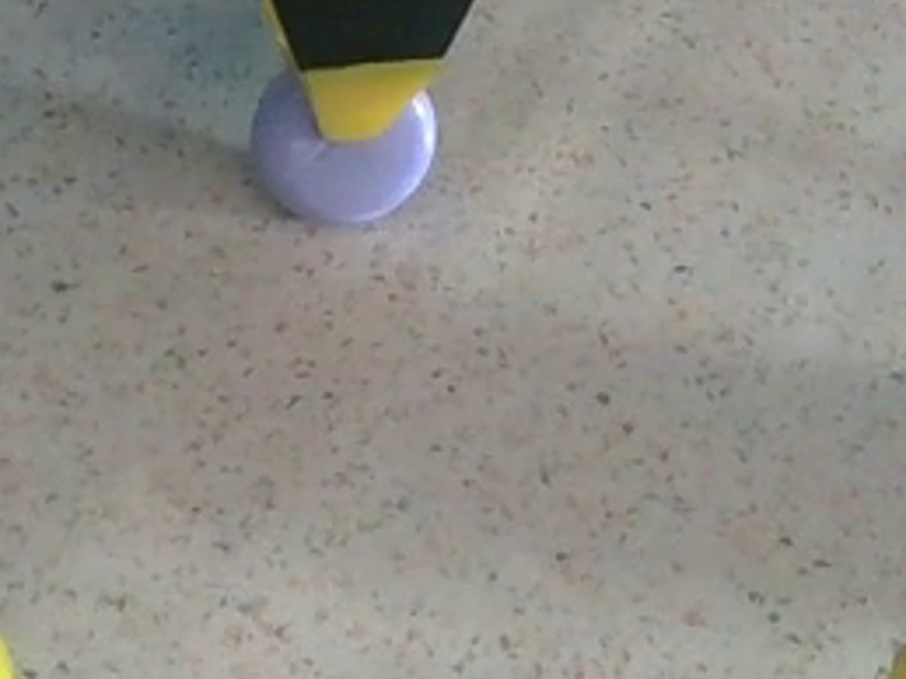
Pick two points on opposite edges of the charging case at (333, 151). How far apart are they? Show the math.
True span: about 4.9 cm
Opposite edges: (249, 137), (428, 168)
Span in pixels = sqrt((428 - 249)^2 + (168 - 137)^2) = 182 px
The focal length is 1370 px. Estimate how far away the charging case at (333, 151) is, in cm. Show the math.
Distance from the camera = focal length * true span / span in pixels = 1370 * 4.9 / 182 = 36.9 cm
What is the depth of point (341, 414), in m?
0.344
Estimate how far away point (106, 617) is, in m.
0.305
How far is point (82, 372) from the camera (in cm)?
34.1
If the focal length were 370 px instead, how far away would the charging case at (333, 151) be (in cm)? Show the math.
Distance from the camera = focal length * true span / span in pixels = 370 * 4.9 / 182 = 10.0 cm
